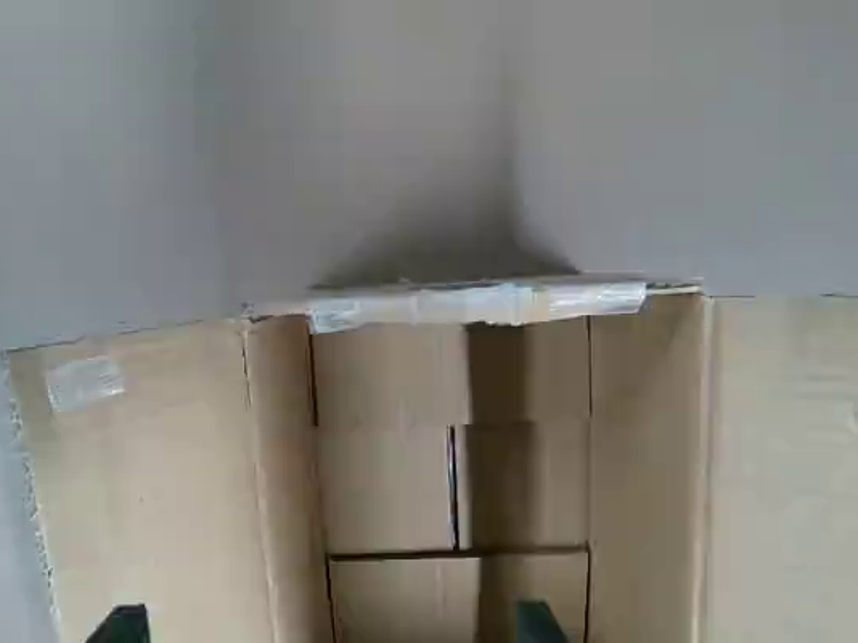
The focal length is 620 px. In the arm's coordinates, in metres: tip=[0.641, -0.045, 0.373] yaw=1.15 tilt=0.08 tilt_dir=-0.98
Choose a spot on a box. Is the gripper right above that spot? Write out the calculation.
Box: at (193, 449)
Going straight down, the gripper lands at: (381, 372)
Gap right in the image ≈ -0.084 m
Gap up in the image ≈ -0.001 m
Image right, in the arm's axes = (cos(yaw), sin(yaw)) = (cos(1.15), sin(1.15)) = (0.408, 0.913)
Image up, in the arm's axes = (-sin(yaw), cos(yaw)) = (-0.913, 0.408)
Move = gap right × image right + gap up × image up = -0.084 × (0.408, 0.913) + (-0.001) × (-0.913, 0.408) = (-0.033, -0.077) m
Goal = tip + move = (0.641, -0.045) + (-0.033, -0.077) = (0.608, -0.122) m
Length of the move = √((-0.033)² + (-0.077)²) = 0.084 m
Lined up (within 0.02 m)? 0.084 ≥ 0.02, so no
